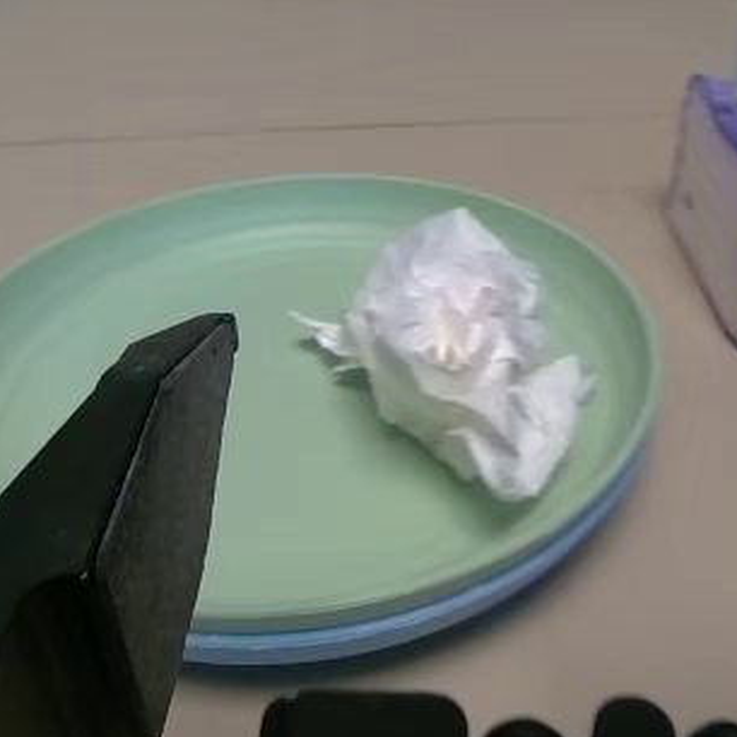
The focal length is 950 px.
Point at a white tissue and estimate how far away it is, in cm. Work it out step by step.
Location: (444, 331)
Edges: (379, 259), (562, 453)
Apparent span = sqrt((562 - 379)^2 + (453 - 259)^2) = 267 px
Actual span ≈ 6.6 cm
Depth = focal length * actual span / apparent span = 950 * 6.6 / 267 = 23.5 cm
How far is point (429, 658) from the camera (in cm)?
20.1
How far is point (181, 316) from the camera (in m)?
0.296
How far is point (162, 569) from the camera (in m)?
0.090
